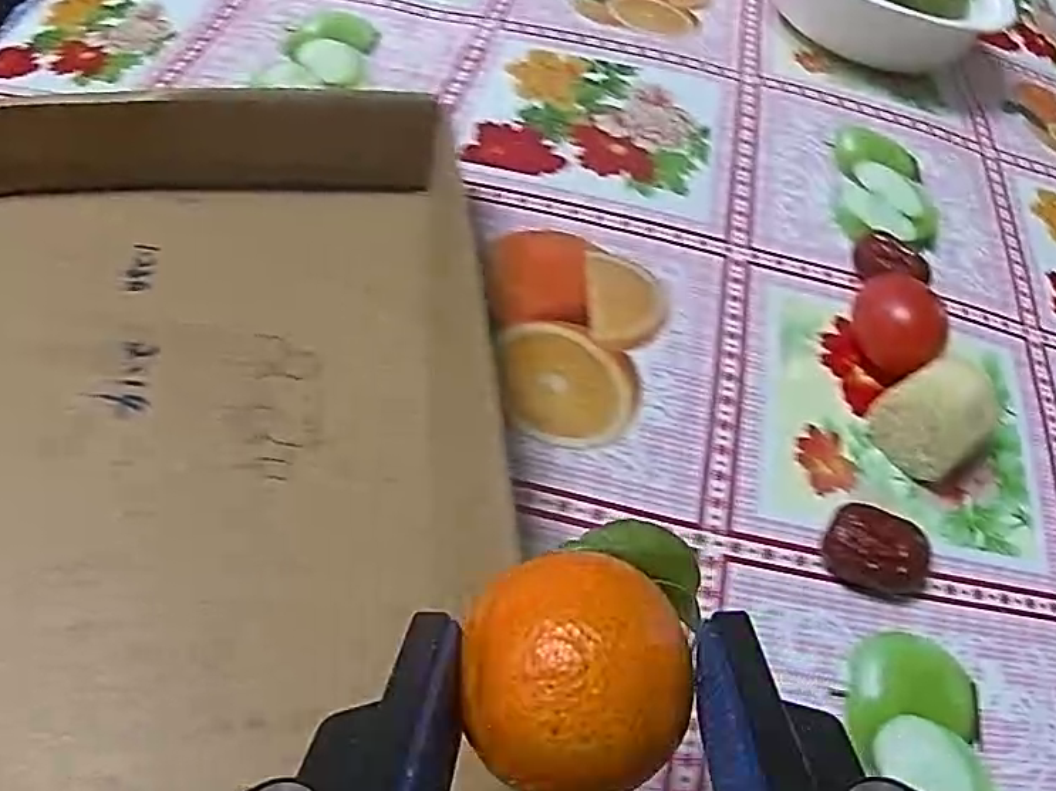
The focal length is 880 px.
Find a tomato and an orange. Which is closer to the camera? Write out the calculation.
Tomato: at (898, 321), depth ≈ 26.6 cm
Orange: at (574, 676), depth ≈ 10.2 cm
Compare the depths: 10.2 < 26.6
Answer: orange
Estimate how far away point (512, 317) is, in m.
0.272
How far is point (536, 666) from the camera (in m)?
0.103
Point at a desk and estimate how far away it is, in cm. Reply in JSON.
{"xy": [1048, 191], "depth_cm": 37.0}
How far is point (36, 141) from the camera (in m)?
0.255
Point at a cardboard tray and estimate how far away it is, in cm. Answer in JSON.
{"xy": [166, 389], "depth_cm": 22.6}
